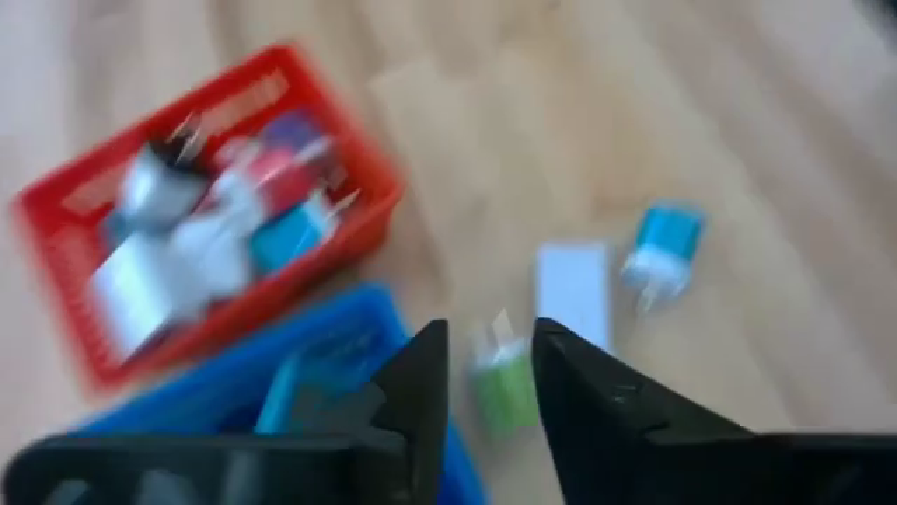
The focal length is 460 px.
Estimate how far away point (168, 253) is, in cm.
20.7
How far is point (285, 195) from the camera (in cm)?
21.9
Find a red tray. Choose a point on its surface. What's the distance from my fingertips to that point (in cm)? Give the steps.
Where the fingertips would meet: at (494, 336), depth ≈ 11.0 cm
Red tray: at (269, 86), depth ≈ 23.9 cm
Ahead = object depth - fingertip depth = 23.9 - 11.0 = 12.9 cm
Right of the fingertips ≈ -10.7 cm
Down from the fingertips ≈ -10.9 cm
Distance = √(ahead² + right² + down²) = √(12.9² + (-10.7)² + (-10.9)²) = 20.0 cm
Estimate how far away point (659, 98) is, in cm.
27.5
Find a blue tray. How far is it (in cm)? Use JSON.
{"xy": [346, 331], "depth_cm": 19.3}
